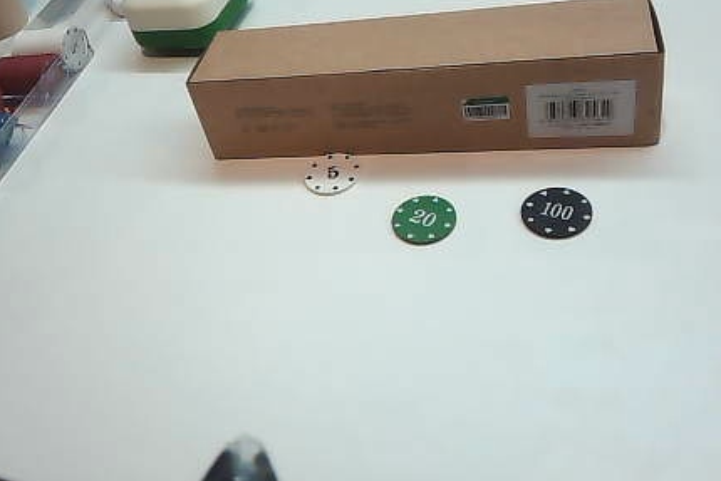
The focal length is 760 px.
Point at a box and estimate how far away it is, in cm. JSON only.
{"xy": [545, 74], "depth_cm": 44.6}
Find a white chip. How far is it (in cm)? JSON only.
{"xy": [332, 171], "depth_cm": 50.8}
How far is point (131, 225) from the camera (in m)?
0.515
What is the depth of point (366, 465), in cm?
35.0
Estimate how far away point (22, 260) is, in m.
0.512
